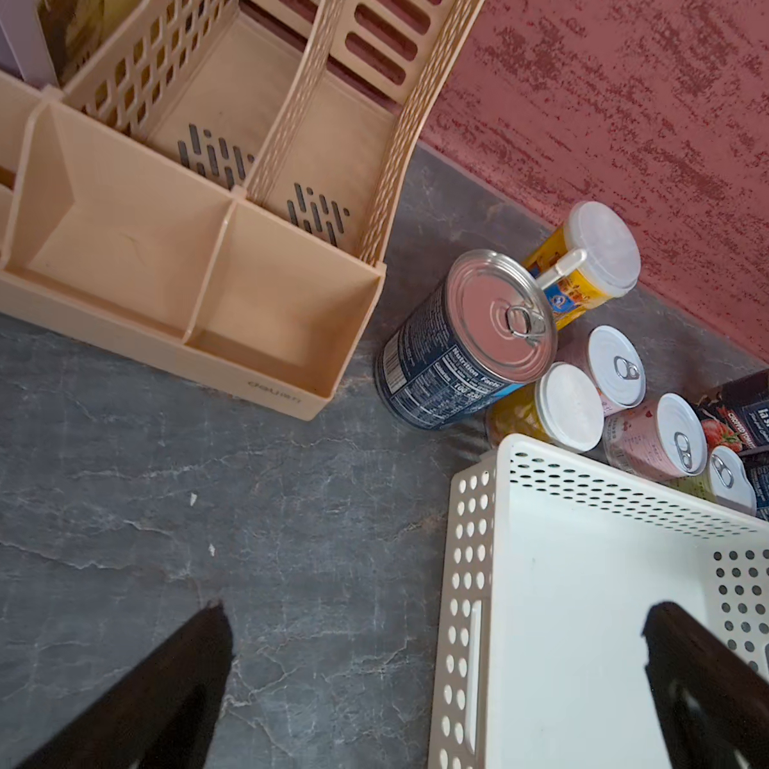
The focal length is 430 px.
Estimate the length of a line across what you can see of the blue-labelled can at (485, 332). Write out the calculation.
Actual size ≈ 12.9 cm
Opposite edges: (409, 423), (532, 279)
Size in the image = √((532 - 409)² + (423 - 279)²) = 189 px
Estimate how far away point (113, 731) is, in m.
0.063
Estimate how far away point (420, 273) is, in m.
0.393
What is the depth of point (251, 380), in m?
0.250
